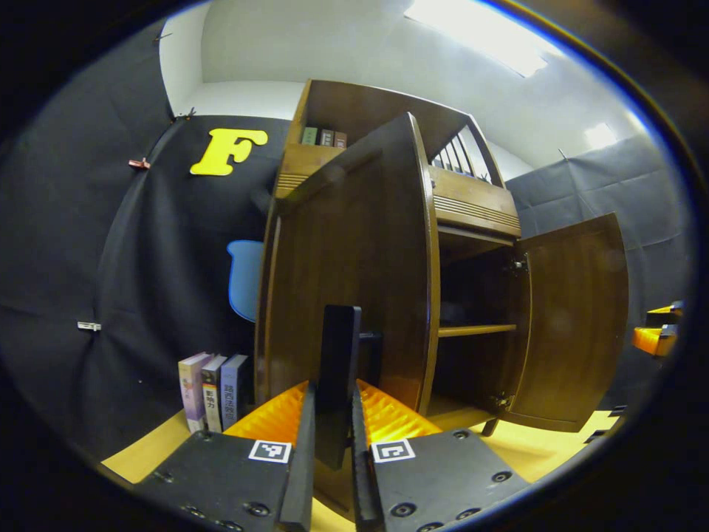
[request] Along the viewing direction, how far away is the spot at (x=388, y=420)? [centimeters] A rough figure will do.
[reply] approx. 8 centimeters
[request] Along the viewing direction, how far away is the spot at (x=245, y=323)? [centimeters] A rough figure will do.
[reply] approx. 73 centimeters
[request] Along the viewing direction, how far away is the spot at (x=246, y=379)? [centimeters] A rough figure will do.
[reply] approx. 47 centimeters
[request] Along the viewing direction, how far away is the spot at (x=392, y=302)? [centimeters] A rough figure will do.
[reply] approx. 16 centimeters
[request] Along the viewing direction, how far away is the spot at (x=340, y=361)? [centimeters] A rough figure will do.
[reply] approx. 11 centimeters
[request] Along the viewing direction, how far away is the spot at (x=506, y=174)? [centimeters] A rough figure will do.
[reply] approx. 188 centimeters
